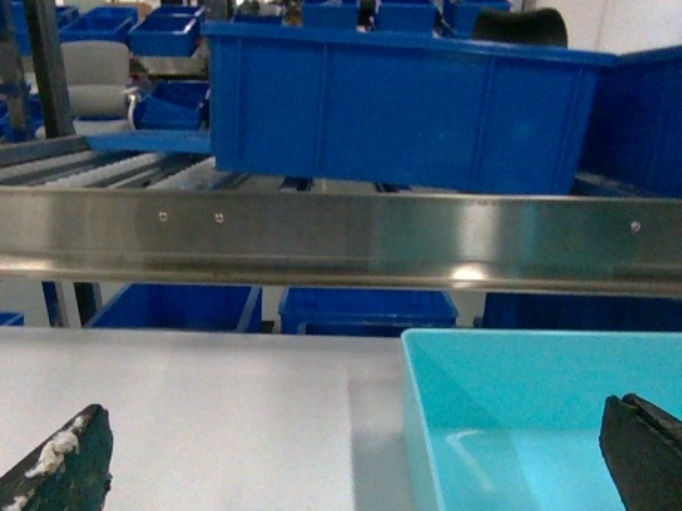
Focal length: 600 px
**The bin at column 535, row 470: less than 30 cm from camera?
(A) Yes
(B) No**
B

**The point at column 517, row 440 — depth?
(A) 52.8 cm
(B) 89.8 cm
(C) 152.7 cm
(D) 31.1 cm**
A

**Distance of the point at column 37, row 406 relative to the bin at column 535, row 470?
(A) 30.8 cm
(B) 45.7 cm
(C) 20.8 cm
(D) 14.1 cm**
B

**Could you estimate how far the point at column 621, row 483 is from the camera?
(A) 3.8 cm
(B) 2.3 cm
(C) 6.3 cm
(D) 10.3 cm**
D

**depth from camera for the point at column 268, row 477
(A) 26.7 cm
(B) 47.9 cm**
B

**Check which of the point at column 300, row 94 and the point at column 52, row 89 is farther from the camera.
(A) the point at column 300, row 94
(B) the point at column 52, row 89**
B

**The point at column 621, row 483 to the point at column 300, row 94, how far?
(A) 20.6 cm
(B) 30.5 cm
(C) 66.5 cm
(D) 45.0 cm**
C

